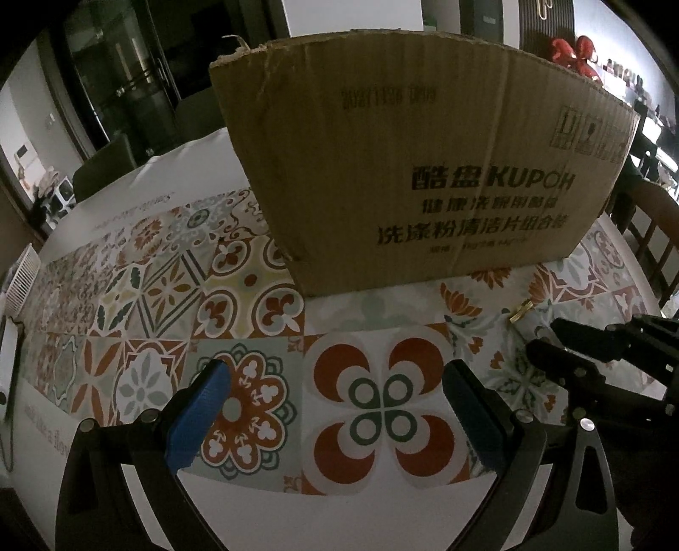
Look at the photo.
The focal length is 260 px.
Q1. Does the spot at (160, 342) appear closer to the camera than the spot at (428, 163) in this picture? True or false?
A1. false

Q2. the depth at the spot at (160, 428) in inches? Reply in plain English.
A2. It's roughly 2.4 in from the lens.

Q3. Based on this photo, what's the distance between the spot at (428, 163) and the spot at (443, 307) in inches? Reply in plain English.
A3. Roughly 3.9 in.

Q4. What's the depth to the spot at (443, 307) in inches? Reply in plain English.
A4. Looks like 6.4 in.

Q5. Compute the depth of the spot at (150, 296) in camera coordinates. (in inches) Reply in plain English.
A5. Close to 8.2 in.

